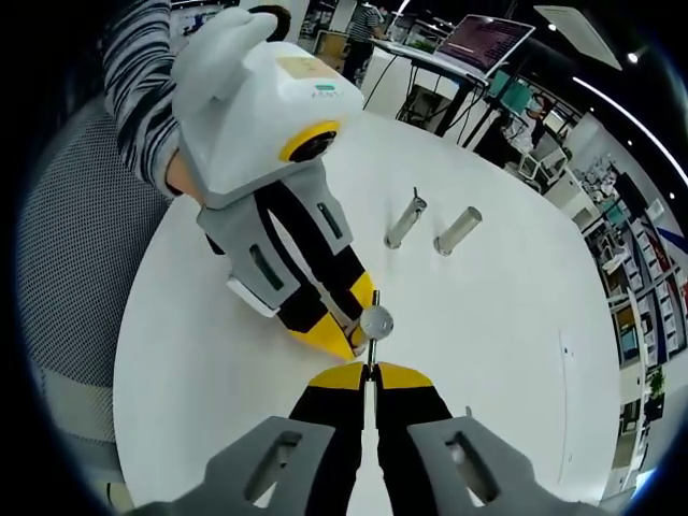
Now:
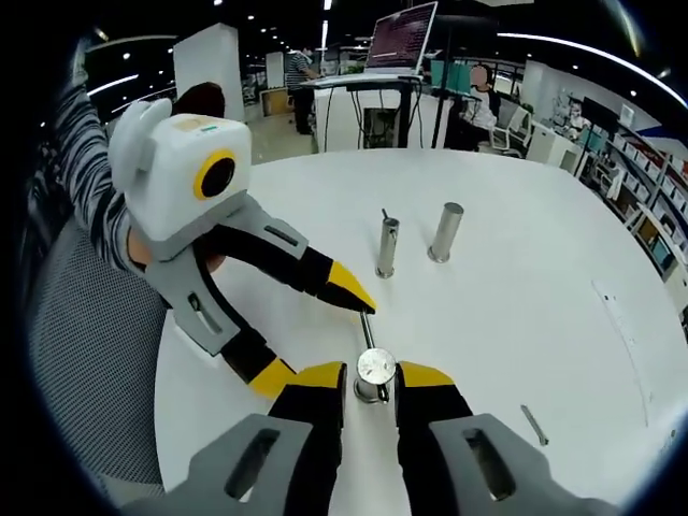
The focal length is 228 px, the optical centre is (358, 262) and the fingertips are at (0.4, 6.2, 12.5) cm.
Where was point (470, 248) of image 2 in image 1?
[472, 254]
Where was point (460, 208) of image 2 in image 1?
[480, 216]
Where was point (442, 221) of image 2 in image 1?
[458, 220]
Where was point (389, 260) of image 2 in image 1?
[401, 234]
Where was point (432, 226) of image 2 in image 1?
[446, 220]
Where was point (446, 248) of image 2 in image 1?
[451, 245]
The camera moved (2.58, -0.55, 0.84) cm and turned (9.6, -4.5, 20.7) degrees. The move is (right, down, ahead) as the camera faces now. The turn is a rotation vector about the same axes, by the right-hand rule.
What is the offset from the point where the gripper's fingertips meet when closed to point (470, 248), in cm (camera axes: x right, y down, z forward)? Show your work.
In image 1: (472, 254)
Lens distortion: small
With the camera's turn undone = (472, 254) rotated by (-9.6, 4.5, -20.7) degrees = (490, 247)
Parallax in x = 490 - 470 = 20 px
Pixels from centre = 490 - 358 = 132 px
Depth = (focal length * move right - pixels from centre * move ahead) / parallax = (228 * 2.58 - 132 * 0.84) / 20 = (588.24 - 110.88) / 20 = 477.36 / 20 = 23.9 cm
Right of the camera ≈ 12.8 cm
Down from the camera ≈ -1.6 cm
Offset = (right, down, depth) - fingertips = (12.8, -1.6, 23.9) - (0.4, 6.2, 12.5) = (12.4, -7.8, 11.4) cm
If I closed now, would that point be between the fingertips? no
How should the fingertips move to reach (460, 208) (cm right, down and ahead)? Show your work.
In image 1: (480, 216)
Lens distortion: too large to triangulate
Depth by eye ≈ 19.4 cm
Right of the camera ≈ 9.6 cm
Down from the camera ≈ -5.1 cm
Offset = (right, down, depth) - fingertips = (9.6, -5.1, 19.4) - (0.4, 6.2, 12.5) = (9.2, -11.3, 6.9) cm
If I closed now, would that point be between the fingertips? no
